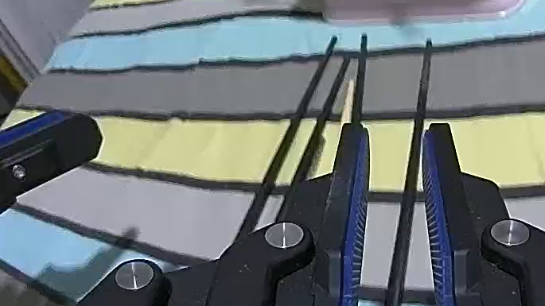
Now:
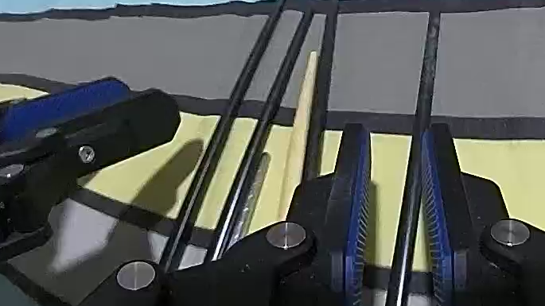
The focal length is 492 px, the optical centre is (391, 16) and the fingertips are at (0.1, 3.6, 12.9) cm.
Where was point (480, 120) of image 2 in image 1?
[454, 110]
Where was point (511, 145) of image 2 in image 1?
[473, 122]
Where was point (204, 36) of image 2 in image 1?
[272, 79]
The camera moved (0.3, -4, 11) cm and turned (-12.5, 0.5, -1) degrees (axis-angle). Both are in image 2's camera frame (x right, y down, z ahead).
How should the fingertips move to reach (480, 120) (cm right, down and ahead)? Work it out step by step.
Match in image 1: (454, 110)
Lens distortion: small
Without the rotation = (454, 110) rotated by (12.5, -0.5, 1) degrees = (448, 3)
Parallax in y = 3 - 120 = -117 px
Pixels from centre = 3 - 16 = -13 px
Depth = (focal length * move down - pixels from centre * move ahead) / parallax = (492 * (-4) - (-13) * 11) / (-117) = (-1968 - (-143)) / (-117) = -1825 / (-117) = 15.6 cm
Right of the camera = (x - centre x) * depth / focal length = (480 - 391) * 15.6 / 492 = 2.8 cm
Down from the camera = (y - centre y) * depth / focal length = (120 - 16) * 15.6 / 492 = 3.3 cm
From the fingertips = (right, down, depth) - fingertips = (2.8, 3.3, 15.6) - (0.1, 3.6, 12.9) = (2.7, -0.3, 2.7) cm
Between the fingers? no
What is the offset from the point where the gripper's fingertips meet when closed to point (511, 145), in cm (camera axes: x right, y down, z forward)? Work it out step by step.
Match in image 1: (473, 122)
Lens distortion: small
Without the rotation = (473, 122) rotated by (12.5, -0.5, 1) degrees = (466, 14)
Parallax in y = 14 - 145 = -131 px
Pixels from centre = 14 - 16 = -2 px
Depth = (focal length * move down - pixels from centre * move ahead) / parallax = (492 * (-4) - (-2) * 11) / (-131) = (-1968 - (-22)) / (-131) = -1946 / (-131) = 14.9 cm
Right of the camera ~ 3.8 cm
Down from the camera ~ 4.1 cm
From the fingertips = (right, down, depth) - fingertips = (3.8, 4.1, 14.9) - (0.1, 3.6, 12.9) = (3.7, 0.5, 2.0) cm
Between the fingers? no
